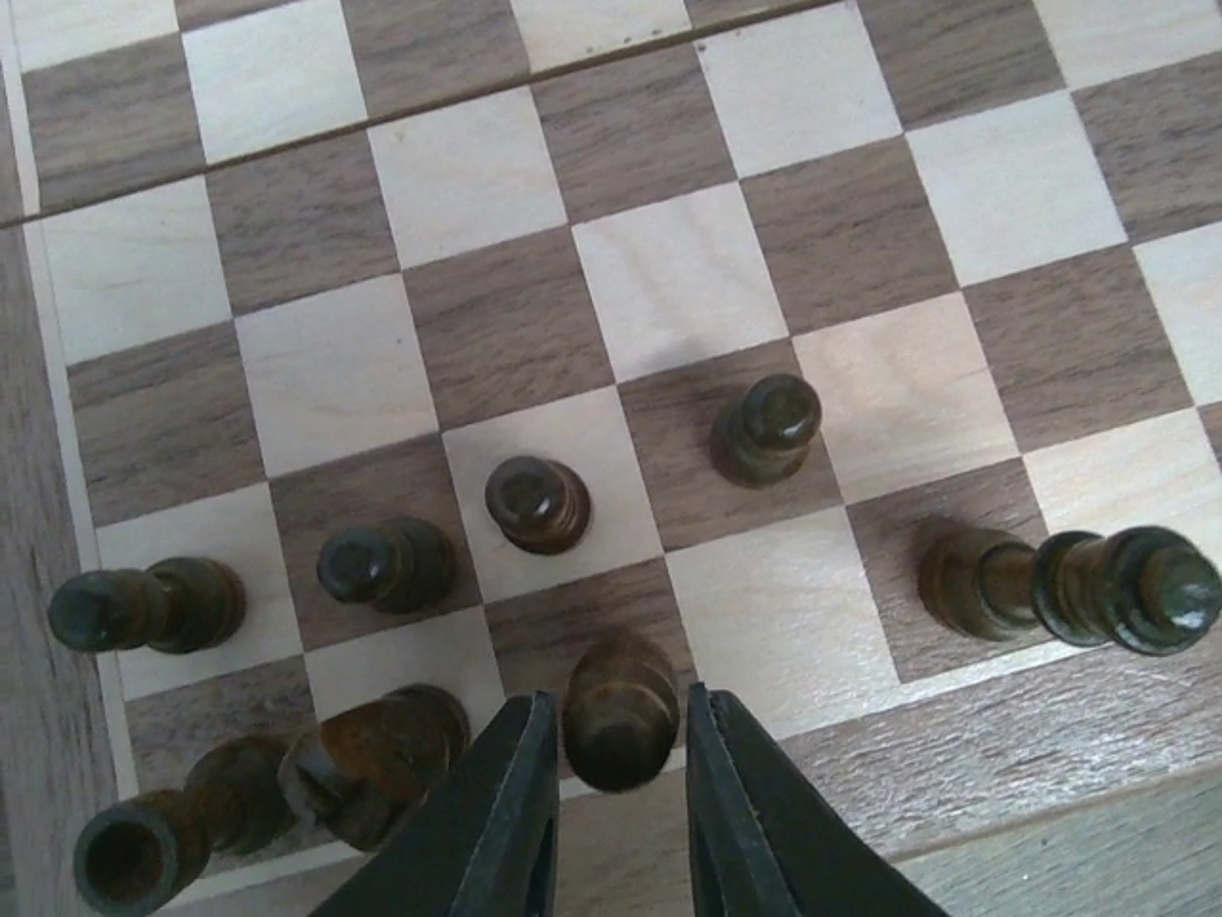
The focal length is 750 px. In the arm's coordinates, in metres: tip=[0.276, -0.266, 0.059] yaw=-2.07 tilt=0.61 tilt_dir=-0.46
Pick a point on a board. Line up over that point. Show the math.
Board: pixel (948, 214)
Going straight down, the gripper lands at: (623, 737)
Offset right in the picture: about 0.057 m
Offset up in the picture: about 0.083 m
Picture right, in the arm's axes = (cos(yaw), sin(yaw)) = (cos(-2.07), sin(-2.07)) = (-0.479, -0.878)
Picture up, in the arm's axes = (-sin(yaw), cos(yaw)) = (0.878, -0.479)
Move = offset right * picture right + offset up * picture up = 0.057 * (-0.479, -0.878) + 0.083 * (0.878, -0.479) = (0.046, -0.090) m
New position = tip + move = (0.276, -0.266) + (0.046, -0.090) = (0.322, -0.356) m
Distance to move = sqrt(0.046^2 + (-0.090)^2) = 0.101 m
Lined up before moving (within 0.02 m)? 0.101 >= 0.02, so no
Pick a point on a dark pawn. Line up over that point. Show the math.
Dark pawn: pixel (184, 606)
Going straight down, the gripper lands at: (623, 737)
Offset right in the picture: about -0.065 m
Offset up in the picture: about 0.017 m
Picture right, in the arm's axes = (cos(yaw), sin(yaw)) = (cos(-2.07), sin(-2.07)) = (-0.479, -0.878)
Picture up, in the arm's axes = (-sin(yaw), cos(yaw)) = (0.878, -0.479)
Move = offset right * picture right + offset up * picture up = -0.065 * (-0.479, -0.878) + 0.017 * (0.878, -0.479) = (0.046, 0.049) m
New position = tip + move = (0.276, -0.266) + (0.046, 0.049) = (0.322, -0.217) m
Distance to move = sqrt(0.046^2 + 0.049^2) = 0.067 m
Lined up before moving (within 0.02 m)? 0.067 >= 0.02, so no
